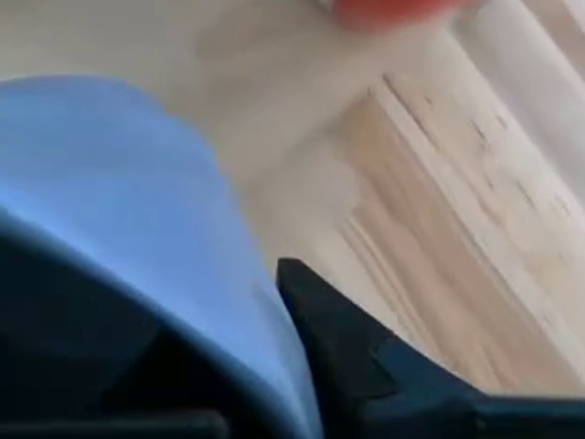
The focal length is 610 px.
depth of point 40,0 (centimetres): 28.1
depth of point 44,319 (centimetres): 13.6
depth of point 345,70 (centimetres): 30.0
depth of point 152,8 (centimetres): 28.8
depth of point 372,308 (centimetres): 35.1
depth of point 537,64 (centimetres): 36.0
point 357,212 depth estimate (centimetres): 34.9
